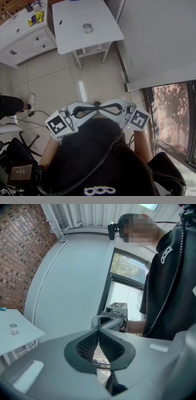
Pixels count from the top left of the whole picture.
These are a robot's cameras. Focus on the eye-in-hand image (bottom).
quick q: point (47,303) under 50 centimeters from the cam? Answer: No
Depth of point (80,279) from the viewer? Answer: 0.730 meters
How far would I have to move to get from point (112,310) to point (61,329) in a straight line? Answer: 0.771 meters
